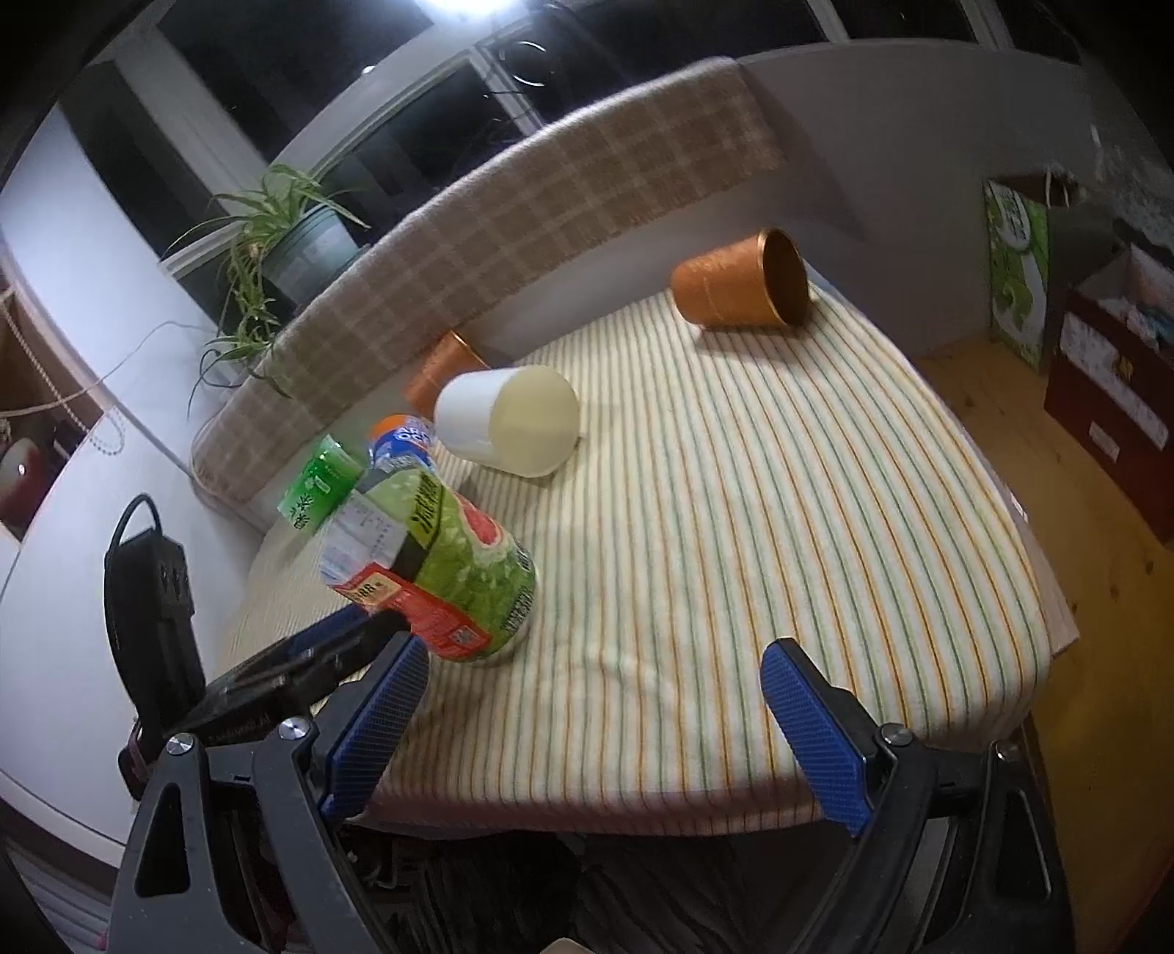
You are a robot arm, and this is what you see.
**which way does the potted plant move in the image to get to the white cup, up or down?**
Down.

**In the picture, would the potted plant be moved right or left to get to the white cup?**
Right.

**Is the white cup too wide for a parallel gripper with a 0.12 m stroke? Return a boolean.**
False

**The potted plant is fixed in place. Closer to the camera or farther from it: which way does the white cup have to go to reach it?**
Farther.

